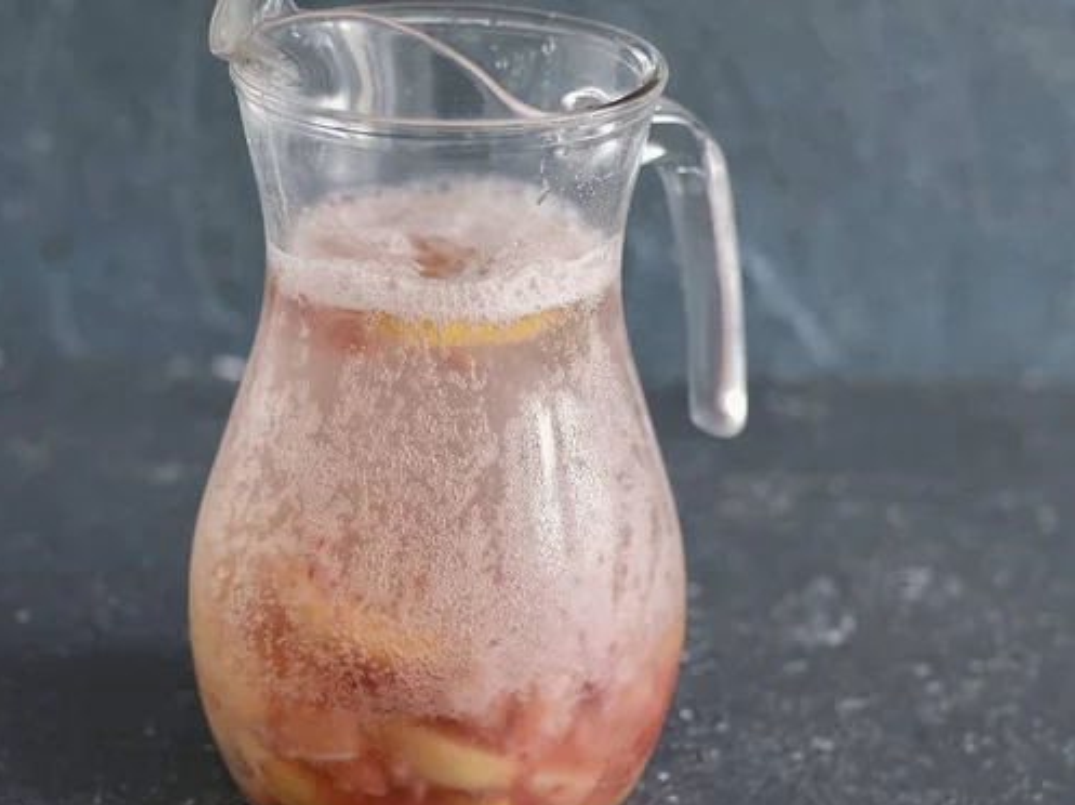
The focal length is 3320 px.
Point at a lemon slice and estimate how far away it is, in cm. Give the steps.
Position in the image: (466, 330)
Endpoints: (379, 330), (561, 317)
Span in pixels = √((561 − 379)² + (330 − 317)²) = 182 px
Real span ≈ 4.6 cm
Depth = focal length × real span ÷ span in pixels = 3320 × 4.6 ÷ 182 = 83.9 cm
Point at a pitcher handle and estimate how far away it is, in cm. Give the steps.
Position in the image: (706, 262)
Endpoints: (680, 107), (732, 436)
Span in pixels = √((732 − 680)² + (436 − 107)²) = 333 px
Real span ≈ 9.1 cm
Depth = focal length × real span ÷ span in pixels = 3320 × 9.1 ÷ 333 = 90.7 cm
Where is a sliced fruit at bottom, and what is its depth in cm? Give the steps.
Position in the image: (450, 760)
Endpoints: (386, 736), (513, 780)
Span in pixels = √((513 − 386)² + (780 − 736)²) = 134 px
Real span ≈ 3.5 cm
Depth = focal length × real span ÷ span in pixels = 3320 × 3.5 ÷ 134 = 86.7 cm
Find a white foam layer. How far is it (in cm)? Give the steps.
Position in the image: (448, 254)
Endpoints: (271, 254), (617, 249)
Span in pixels = √((617 − 271)² + (254 − 249)²) = 346 px
Real span ≈ 9.0 cm
Depth = focal length × real span ÷ span in pixels = 3320 × 9.0 ÷ 346 = 86.4 cm
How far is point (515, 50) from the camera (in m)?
0.900
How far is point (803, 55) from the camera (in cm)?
119.9
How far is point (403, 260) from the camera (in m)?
0.852
